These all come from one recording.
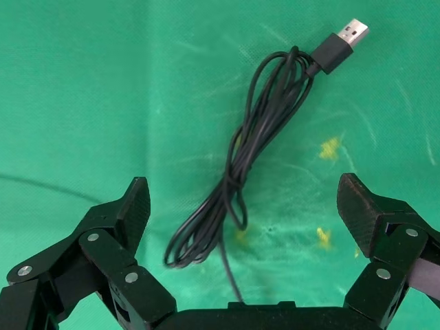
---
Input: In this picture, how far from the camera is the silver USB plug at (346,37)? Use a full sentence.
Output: The range from the camera to the silver USB plug at (346,37) is 17.1 cm.
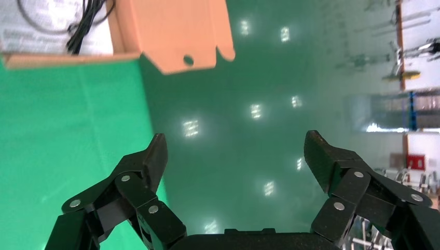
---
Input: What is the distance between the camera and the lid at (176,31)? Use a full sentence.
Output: The estimated depth of the lid at (176,31) from the camera is 45.8 cm.
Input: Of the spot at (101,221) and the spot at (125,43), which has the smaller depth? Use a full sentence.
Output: Comparing the spot at (101,221) and the spot at (125,43), the smaller distance from the camera belongs to the spot at (101,221).
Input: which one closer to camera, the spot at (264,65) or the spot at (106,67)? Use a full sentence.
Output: Between the spot at (264,65) and the spot at (106,67), the one more in the foreground is the spot at (106,67).
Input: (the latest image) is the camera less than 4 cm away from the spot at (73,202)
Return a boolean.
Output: False
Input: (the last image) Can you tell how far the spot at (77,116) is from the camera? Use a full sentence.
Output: The distance between the lens and the spot at (77,116) is 36.1 cm.
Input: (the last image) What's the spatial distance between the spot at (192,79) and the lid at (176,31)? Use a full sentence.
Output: The straight-line distance between the spot at (192,79) and the lid at (176,31) is 10.8 cm.
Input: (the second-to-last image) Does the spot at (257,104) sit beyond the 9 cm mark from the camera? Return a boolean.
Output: True
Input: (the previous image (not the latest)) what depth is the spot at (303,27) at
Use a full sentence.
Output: From the lens, the spot at (303,27) is about 17.6 cm away.
